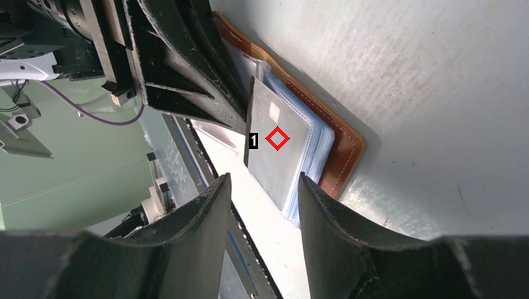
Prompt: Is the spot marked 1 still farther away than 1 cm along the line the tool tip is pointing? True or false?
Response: True.

